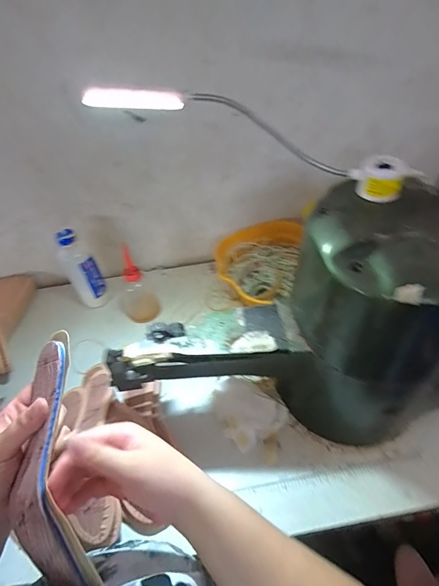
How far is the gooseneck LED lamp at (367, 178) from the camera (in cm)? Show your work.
Edges: (90, 88), (399, 193)
True span ≈ 31.6 cm
Span in pixels = √((399 - 90)² + (193 - 88)²) = 326 px
Focal length ≈ 350 px
Depth = focal length · true span / span in pixels = 350 · 31.6 / 326 = 33.9 cm
